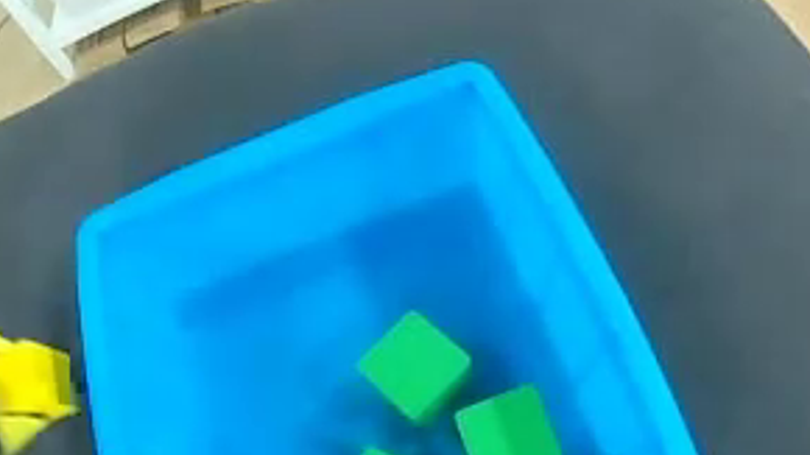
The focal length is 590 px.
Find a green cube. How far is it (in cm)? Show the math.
Pixel: (512, 445)
Endpoints: (466, 454), (547, 423)
Apparent size = √((547 − 466)² + (454 − 423)²) = 87 px
Actual size ≈ 2.9 cm
Depth = focal length × actual size ÷ apparent size = 590 × 2.9 ÷ 87 = 19.7 cm
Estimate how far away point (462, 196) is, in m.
0.26
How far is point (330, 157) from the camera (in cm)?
21.7
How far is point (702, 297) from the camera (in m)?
0.23
